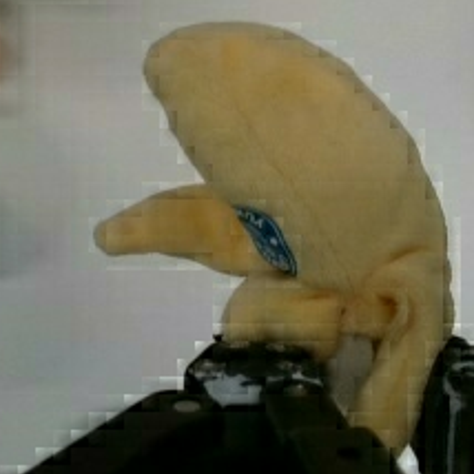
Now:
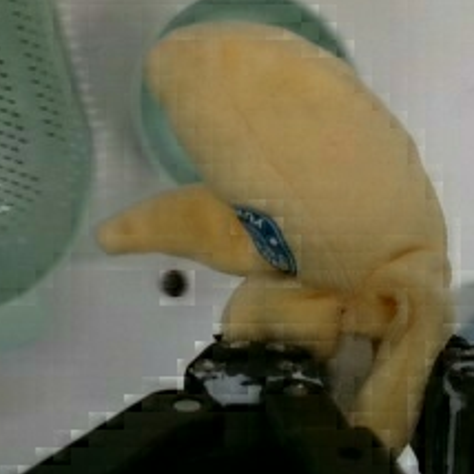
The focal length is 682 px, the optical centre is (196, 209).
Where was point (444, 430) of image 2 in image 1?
on the gripper
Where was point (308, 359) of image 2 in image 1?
on the gripper
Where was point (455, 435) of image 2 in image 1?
on the gripper
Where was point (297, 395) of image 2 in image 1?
on the gripper
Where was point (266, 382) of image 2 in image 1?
on the gripper
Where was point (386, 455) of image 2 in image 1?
on the gripper
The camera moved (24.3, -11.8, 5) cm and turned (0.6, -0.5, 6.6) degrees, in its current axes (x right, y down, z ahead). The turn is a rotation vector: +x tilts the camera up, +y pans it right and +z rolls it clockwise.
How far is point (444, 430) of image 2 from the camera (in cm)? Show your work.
Same point in image 1: it moves with the camera, so can't triangulate
Depth by eye ~ 13.6 cm
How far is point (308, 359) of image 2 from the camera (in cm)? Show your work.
Same point in image 1: it moves with the camera, so can't triangulate
Depth by eye ~ 13.7 cm
